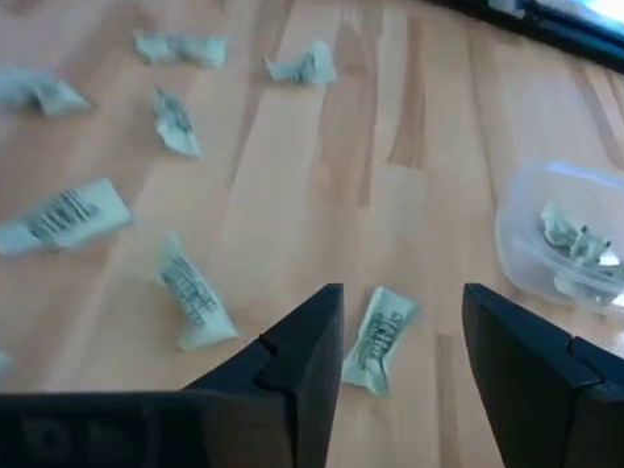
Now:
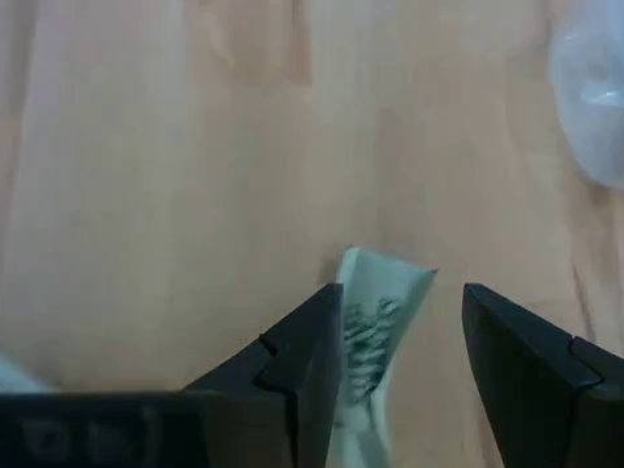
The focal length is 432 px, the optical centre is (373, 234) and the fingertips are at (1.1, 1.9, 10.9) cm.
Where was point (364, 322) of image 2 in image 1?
[383, 320]
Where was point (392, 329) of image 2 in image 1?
[396, 329]
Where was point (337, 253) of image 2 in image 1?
[371, 290]
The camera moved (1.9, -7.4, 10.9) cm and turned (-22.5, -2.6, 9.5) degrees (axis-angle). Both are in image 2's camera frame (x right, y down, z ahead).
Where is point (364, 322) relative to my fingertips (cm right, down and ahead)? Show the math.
Same point in image 1: (383, 320)
Lens distortion: small
Without the rotation = (383, 320) rotated by (22.5, 2.6, -9.5) degrees = (403, 144)
Shift in y = 144 − 322 = -178 px
Pixels from centre = 144 − 234 = -90 px
Depth = (focal length × move down − pixels from centre × move ahead) ÷ shift = (432 × (-7.4) − (-90) × 10.9) ÷ (-178) = (-3196.8 − (-981)) ÷ (-178) = -2215.8 ÷ (-178) = 12.4 cm
Right of the camera = (x − centre x) × depth ÷ focal length = (364 − 373) × 12.4 ÷ 432 = -0.3 cm
Down from the camera = (y − centre y) × depth ÷ focal length = (322 − 234) × 12.4 ÷ 432 = 2.5 cm
Offset = (right, down, depth) − fingertips = (-0.3, 2.5, 12.4) − (1.1, 1.9, 10.9) = (-1.4, 0.6, 1.5) cm
If I closed now, would that point be between the fingertips? maybe
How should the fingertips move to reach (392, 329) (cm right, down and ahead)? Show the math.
Same point in image 1: (396, 329)
Lens distortion: small
Without the rotation = (396, 329) rotated by (22.5, 2.6, -9.5) degrees = (417, 151)
Shift in y = 151 − 329 = -178 px
Pixels from centre = 151 − 234 = -83 px
Depth = (focal length × move down − pixels from centre × move ahead) ÷ shift = (432 × (-7.4) − (-83) × 10.9) ÷ (-178) = (-3196.8 − (-904.7)) ÷ (-178) = -2292.1 ÷ (-178) = 12.9 cm
Right of the camera = (x − centre x) × depth ÷ focal length = (392 − 373) × 12.9 ÷ 432 = 0.6 cm
Down from the camera = (y − centre y) × depth ÷ focal length = (329 − 234) × 12.9 ÷ 432 = 2.8 cm
Offset = (right, down, depth) − fingertips = (0.6, 2.8, 12.9) − (1.1, 1.9, 10.9) = (-0.5, 0.9, 2.0) cm
If I closed now, would that point be between the fingertips? no
